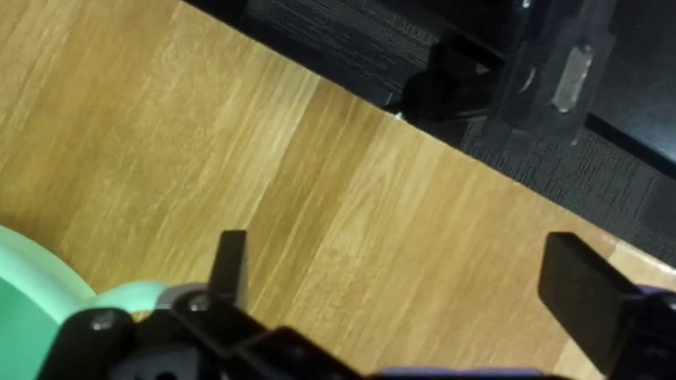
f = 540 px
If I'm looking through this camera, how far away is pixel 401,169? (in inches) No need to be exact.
around 8 in
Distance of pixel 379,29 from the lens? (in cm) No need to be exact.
around 98 cm
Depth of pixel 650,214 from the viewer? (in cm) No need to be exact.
around 105 cm
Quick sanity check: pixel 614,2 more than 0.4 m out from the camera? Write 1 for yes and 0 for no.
0
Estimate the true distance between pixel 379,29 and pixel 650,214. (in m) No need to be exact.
around 0.61 m
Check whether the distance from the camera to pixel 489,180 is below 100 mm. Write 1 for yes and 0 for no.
0
